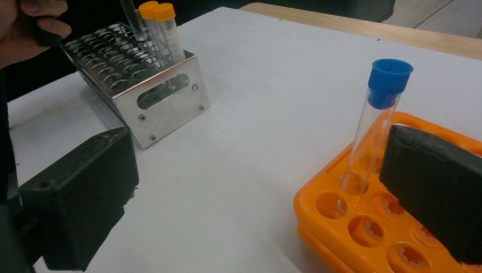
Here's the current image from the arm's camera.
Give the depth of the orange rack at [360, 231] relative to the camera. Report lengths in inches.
5.5 in

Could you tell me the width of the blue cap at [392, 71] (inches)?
0.6 in

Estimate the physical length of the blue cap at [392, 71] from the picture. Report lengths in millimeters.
23 mm

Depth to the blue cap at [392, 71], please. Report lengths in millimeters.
108 mm

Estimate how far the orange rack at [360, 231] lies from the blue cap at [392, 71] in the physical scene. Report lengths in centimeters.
8.8 cm

